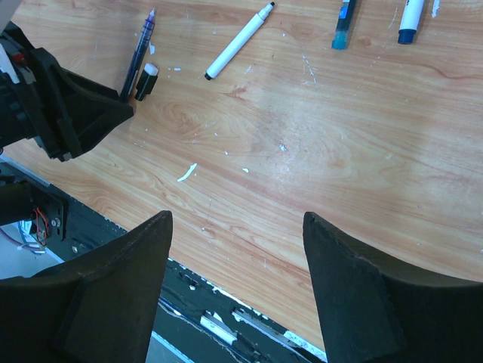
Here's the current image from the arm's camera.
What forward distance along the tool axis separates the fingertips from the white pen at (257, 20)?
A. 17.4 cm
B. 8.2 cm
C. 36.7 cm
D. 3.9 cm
A

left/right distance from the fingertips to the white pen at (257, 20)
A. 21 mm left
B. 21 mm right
B

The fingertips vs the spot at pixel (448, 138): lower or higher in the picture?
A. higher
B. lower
B

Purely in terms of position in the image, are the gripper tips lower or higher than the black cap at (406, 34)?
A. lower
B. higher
A

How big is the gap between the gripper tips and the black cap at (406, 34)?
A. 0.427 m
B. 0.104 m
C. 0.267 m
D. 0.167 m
D

